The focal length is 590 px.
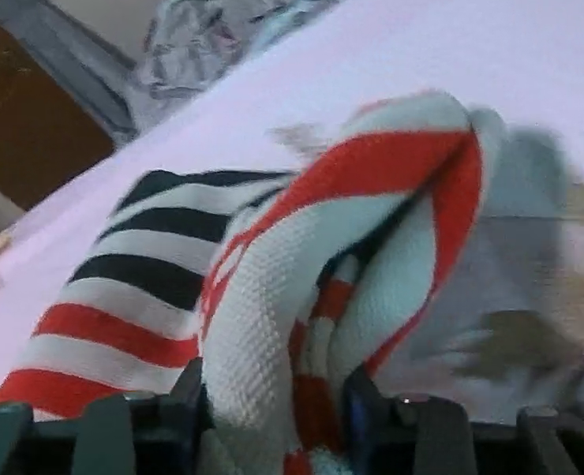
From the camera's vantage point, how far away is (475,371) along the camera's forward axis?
191 millimetres

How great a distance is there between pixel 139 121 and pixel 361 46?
110.8 centimetres

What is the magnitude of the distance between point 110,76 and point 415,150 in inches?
79.36

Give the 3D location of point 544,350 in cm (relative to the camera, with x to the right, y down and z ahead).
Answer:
(8.3, 3.7, 17.9)

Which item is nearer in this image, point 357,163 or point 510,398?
point 357,163

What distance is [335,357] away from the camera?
124 millimetres

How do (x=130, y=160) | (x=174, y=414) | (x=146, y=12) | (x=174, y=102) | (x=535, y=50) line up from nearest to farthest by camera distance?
(x=174, y=414) < (x=535, y=50) < (x=130, y=160) < (x=174, y=102) < (x=146, y=12)

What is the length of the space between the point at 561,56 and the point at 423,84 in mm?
82

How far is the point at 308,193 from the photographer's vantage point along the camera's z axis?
0.414 ft

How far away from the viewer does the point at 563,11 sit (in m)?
0.259

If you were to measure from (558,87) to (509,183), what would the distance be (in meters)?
0.054

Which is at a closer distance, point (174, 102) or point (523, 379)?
point (523, 379)

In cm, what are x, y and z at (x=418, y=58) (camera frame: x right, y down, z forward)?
(7.3, -10.3, 32.3)

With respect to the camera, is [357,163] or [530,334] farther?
[530,334]

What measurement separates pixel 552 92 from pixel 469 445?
20.6 centimetres

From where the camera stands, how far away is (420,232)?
13.7 centimetres

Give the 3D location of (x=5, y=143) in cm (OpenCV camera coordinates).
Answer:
(-126.0, -41.6, 235.2)

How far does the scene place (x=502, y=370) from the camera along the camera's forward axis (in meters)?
0.186

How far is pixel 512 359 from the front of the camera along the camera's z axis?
0.185 metres

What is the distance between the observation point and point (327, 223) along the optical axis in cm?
12.4

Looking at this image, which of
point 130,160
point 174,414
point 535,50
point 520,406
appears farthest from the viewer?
point 130,160

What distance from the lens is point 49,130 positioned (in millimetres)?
2254

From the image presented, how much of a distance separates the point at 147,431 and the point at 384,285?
0.208 ft
